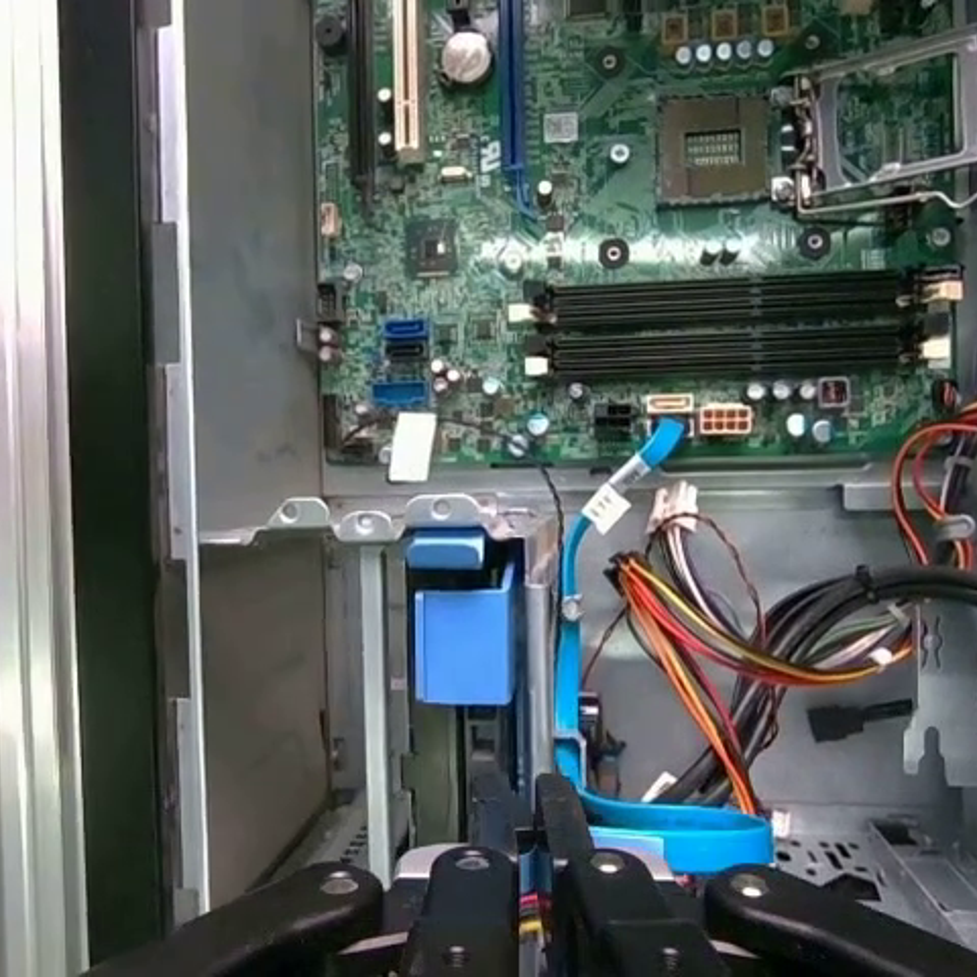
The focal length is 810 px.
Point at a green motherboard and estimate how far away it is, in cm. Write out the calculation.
Location: (550, 275)
Edge pixels: (320, 232), (955, 232)
Apparent span = 955 − 320 = 635 px
True span ≈ 24.2 cm
Depth = focal length × true span / apparent span = 810 × 24.2 / 635 = 30.9 cm
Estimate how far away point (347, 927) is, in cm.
9.9
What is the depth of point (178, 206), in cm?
18.3
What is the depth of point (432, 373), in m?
0.324
